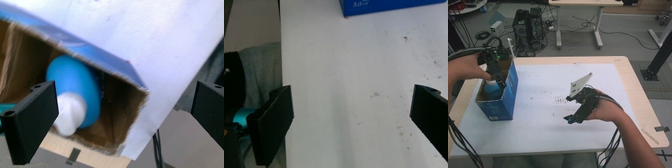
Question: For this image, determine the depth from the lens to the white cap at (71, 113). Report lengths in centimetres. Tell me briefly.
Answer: Roughly 12.8 centimetres.

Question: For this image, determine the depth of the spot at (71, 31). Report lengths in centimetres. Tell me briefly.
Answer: Roughly 30.2 centimetres.

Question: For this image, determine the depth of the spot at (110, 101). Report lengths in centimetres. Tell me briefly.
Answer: Roughly 34.1 centimetres.

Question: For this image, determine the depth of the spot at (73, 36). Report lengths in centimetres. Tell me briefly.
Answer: Roughly 28.4 centimetres.

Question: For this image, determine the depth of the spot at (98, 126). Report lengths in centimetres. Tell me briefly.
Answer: Roughly 23.3 centimetres.

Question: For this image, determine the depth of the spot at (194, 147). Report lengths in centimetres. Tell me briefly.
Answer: Roughly 122.3 centimetres.

